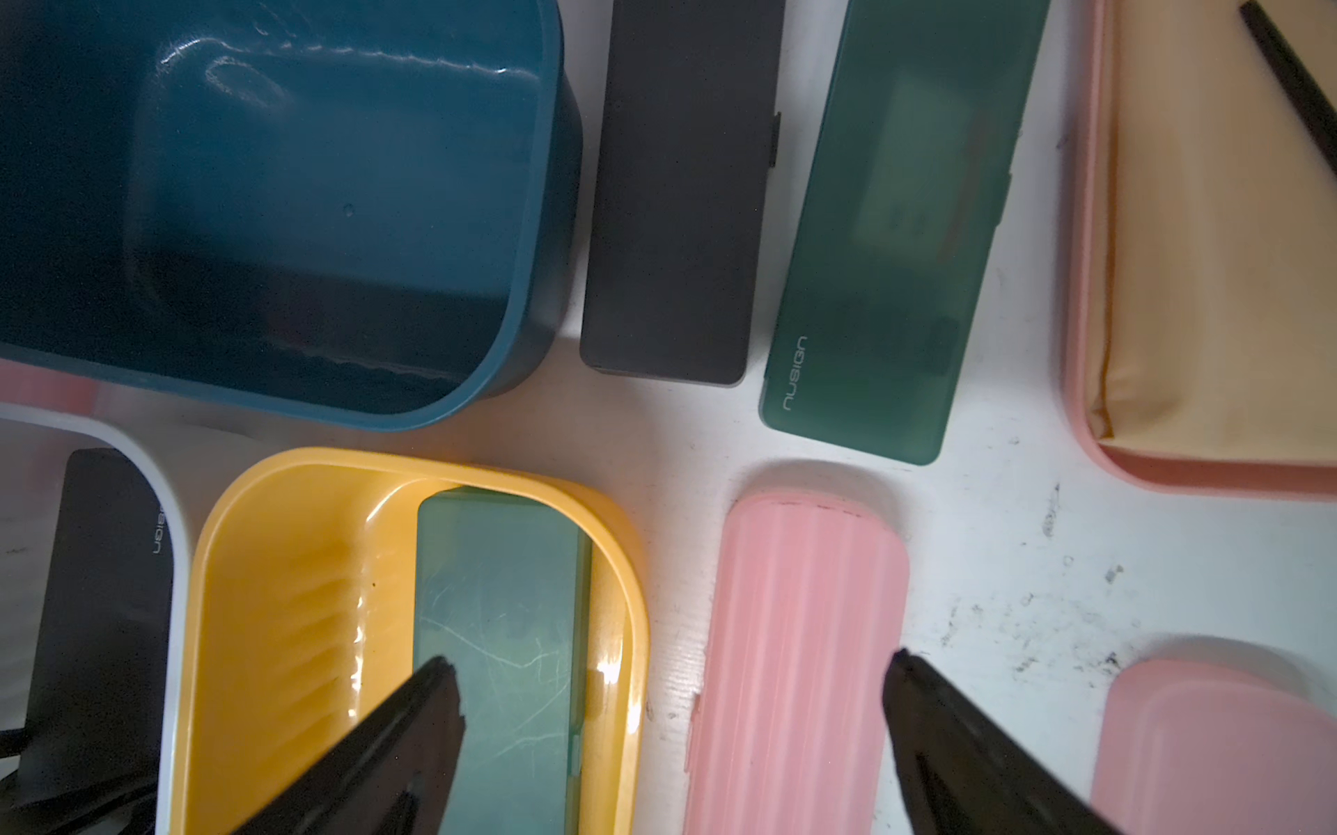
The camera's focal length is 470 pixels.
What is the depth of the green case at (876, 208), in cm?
17.1
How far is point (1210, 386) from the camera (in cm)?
17.2
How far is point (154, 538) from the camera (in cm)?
20.7
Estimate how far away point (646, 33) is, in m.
0.183
